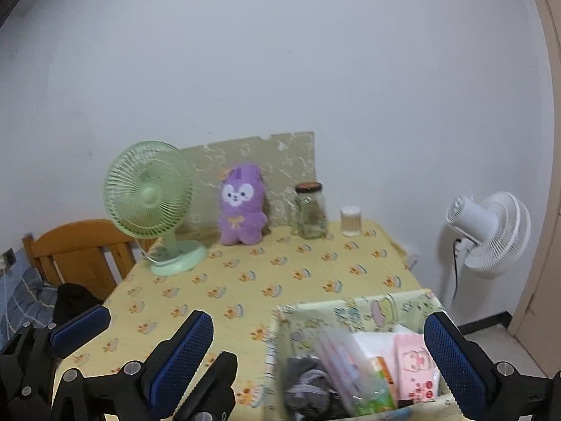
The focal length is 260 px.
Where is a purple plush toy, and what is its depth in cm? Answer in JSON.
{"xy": [239, 212], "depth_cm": 64.2}
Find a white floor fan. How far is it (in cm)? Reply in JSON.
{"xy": [490, 233], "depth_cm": 63.3}
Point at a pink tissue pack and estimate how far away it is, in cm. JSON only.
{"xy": [414, 374], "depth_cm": 21.8}
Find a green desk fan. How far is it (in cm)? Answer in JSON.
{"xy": [153, 204], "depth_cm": 44.1}
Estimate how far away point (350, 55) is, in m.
0.58
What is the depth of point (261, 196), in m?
0.67
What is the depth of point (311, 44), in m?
0.56
